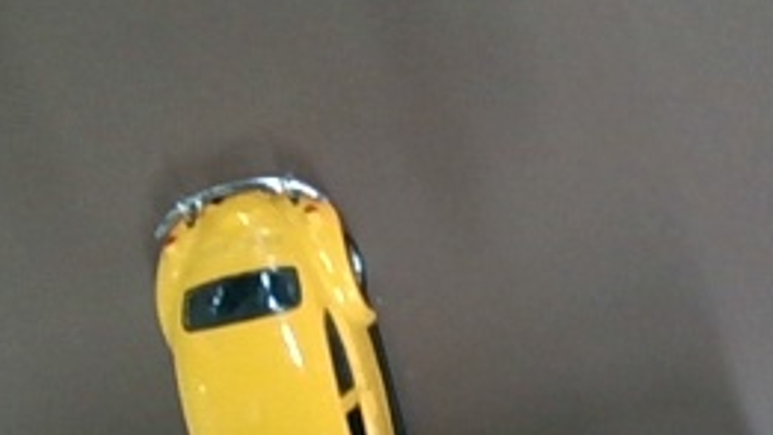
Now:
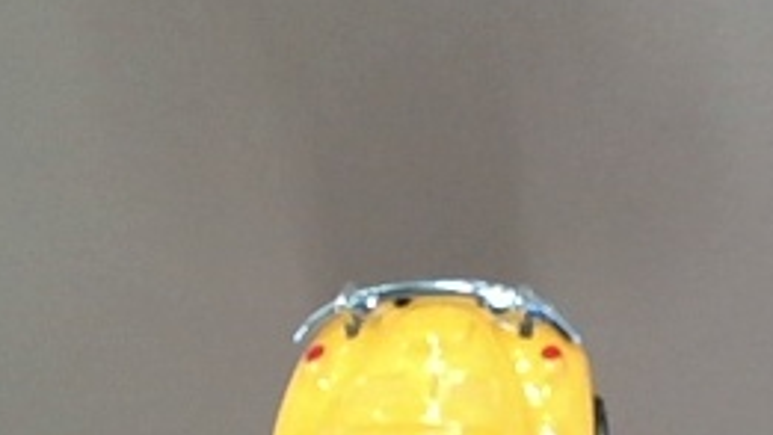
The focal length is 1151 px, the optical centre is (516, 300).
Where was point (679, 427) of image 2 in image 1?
[391, 158]
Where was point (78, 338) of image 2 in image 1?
out of view
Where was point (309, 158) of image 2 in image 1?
out of view
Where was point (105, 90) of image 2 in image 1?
out of view
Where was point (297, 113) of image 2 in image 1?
out of view
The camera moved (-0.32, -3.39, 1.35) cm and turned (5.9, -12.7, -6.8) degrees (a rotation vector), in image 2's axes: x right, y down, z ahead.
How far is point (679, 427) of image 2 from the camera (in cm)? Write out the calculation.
Same point in image 1: (391, 158)
Lens distortion: small
With the camera's turn undone = (391, 158) rotated by (-5.9, 12.7, 6.8) degrees = (657, 279)
Shift in y = 279 − 427 = -148 px
Pixels from centre = 279 − 300 = -21 px
Depth = (focal length × move down − pixels from centre × move ahead) ÷ shift = (1151 × (-3.39) − (-21) × 1.35) ÷ (-148) = (-3901.89 − (-28.35)) ÷ (-148) = -3873.54 ÷ (-148) = 26.2 cm
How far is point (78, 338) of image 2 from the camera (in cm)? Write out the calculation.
Same point in image 1: out of view, so can't triangulate
Depth ≈ 29.2 cm
